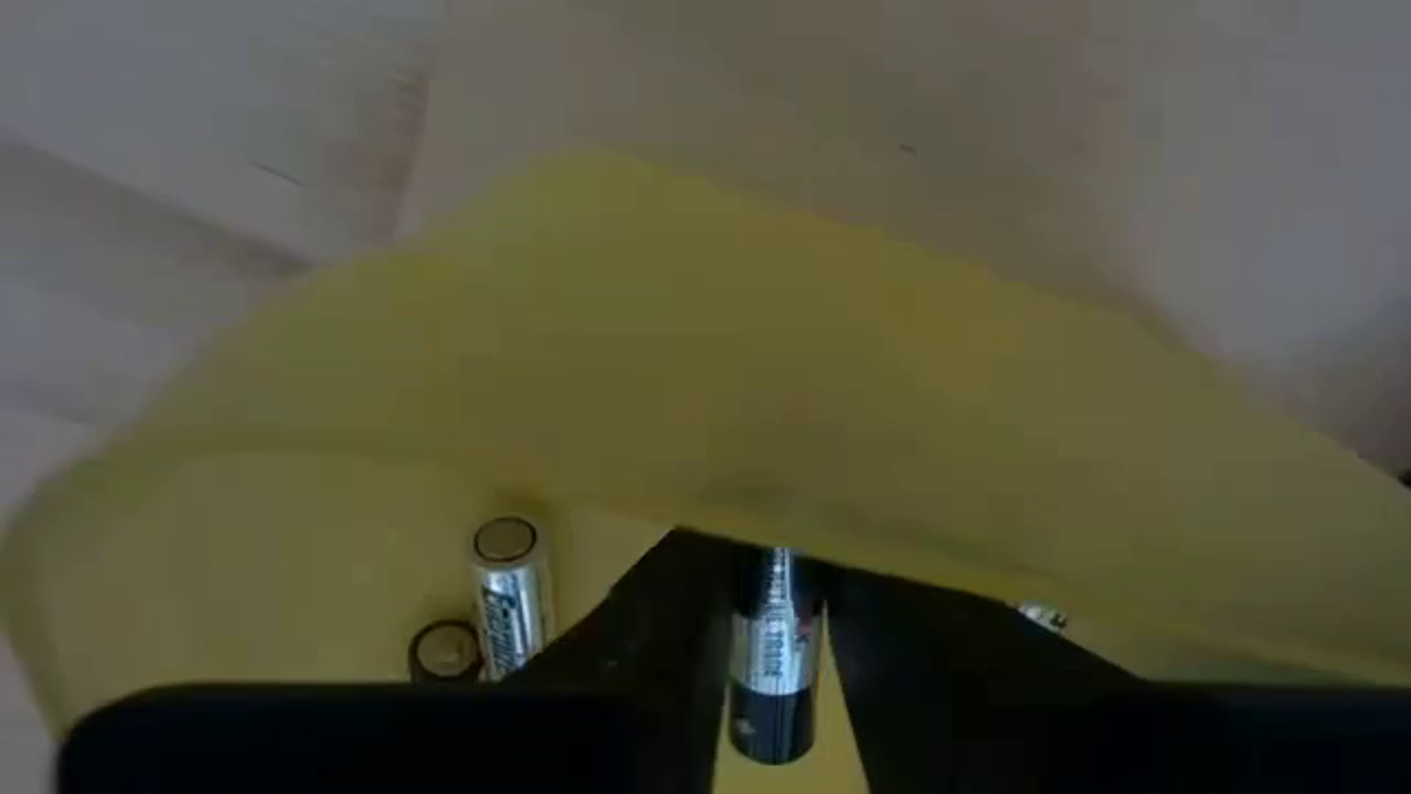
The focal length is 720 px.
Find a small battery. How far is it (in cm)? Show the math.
Location: (508, 541)
Opposite edges: (477, 601), (549, 592)
Size in the image = √((549 - 477)² + (601 - 592)²) = 73 px
Physical size ≈ 1.3 cm
Depth = focal length × physical size / size in the image = 720 × 1.3 / 73 = 12.8 cm
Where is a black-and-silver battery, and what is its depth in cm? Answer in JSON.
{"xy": [777, 620], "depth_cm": 9.5}
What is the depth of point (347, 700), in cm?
3.4
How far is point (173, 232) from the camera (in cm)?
9.8
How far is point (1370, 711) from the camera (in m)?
0.034
